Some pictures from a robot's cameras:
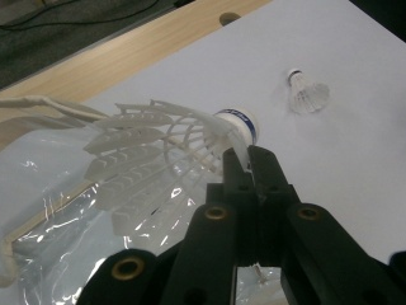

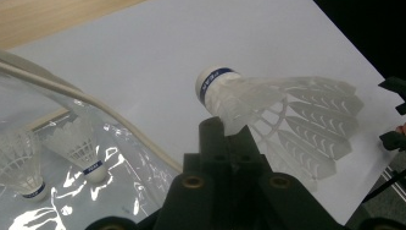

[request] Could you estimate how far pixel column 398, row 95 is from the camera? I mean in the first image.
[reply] 0.481m
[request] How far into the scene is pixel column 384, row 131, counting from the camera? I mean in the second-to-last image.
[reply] 0.447m
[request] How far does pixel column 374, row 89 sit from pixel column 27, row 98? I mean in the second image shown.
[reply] 0.636m
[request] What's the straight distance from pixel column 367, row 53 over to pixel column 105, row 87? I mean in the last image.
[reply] 0.620m
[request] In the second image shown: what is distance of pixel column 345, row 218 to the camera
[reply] 0.428m
